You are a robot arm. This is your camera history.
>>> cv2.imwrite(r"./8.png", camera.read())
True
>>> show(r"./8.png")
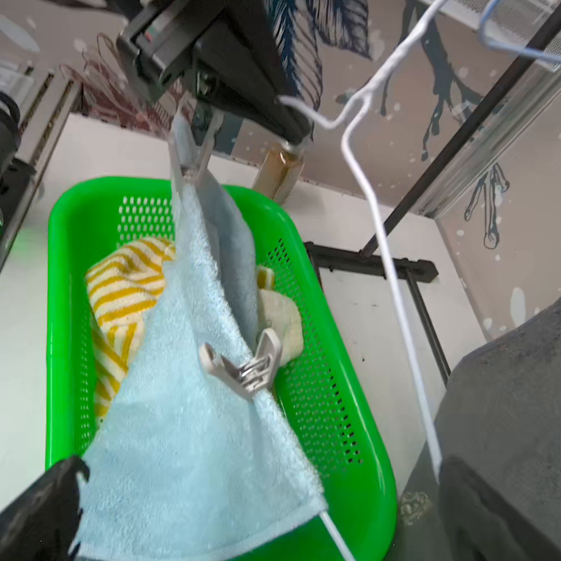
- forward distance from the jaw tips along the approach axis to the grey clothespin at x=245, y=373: 9.0 cm
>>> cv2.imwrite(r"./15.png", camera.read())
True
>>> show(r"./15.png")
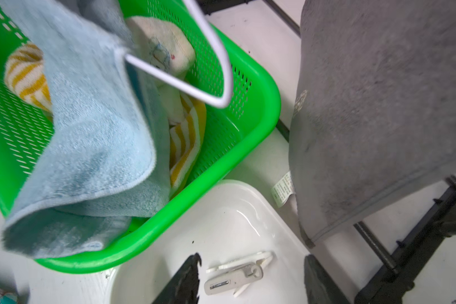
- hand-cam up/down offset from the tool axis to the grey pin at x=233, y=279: down by 10.4 cm
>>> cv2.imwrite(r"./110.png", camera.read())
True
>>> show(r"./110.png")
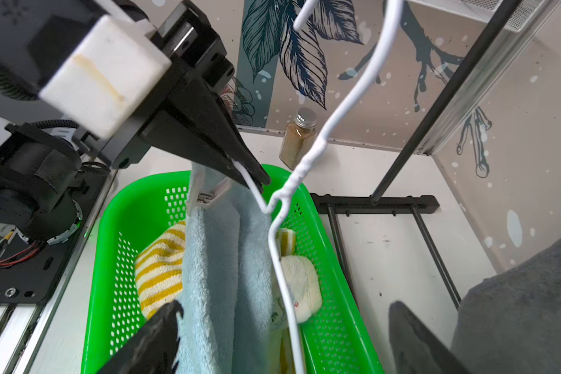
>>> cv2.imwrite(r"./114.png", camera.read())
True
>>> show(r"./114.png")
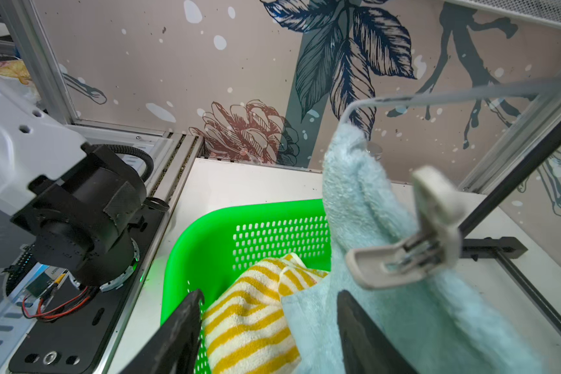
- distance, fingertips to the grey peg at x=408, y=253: 5.9 cm
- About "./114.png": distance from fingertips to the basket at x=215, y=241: 16.4 cm
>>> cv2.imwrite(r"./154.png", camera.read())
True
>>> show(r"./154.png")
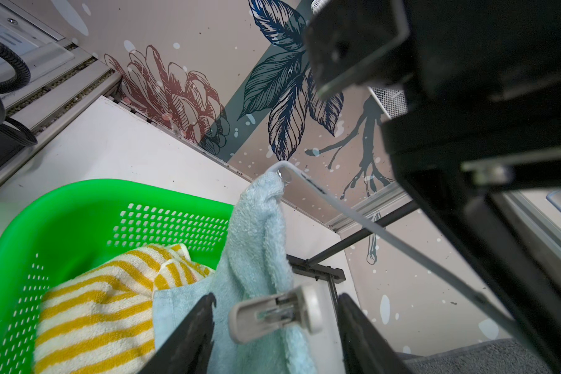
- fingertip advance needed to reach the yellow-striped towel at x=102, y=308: 4.7 cm
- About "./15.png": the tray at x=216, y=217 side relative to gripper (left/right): left
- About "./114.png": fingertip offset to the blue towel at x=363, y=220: right by 5.1 cm, up by 1.5 cm, forward by 3.4 cm
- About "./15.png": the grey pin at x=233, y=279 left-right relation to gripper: left
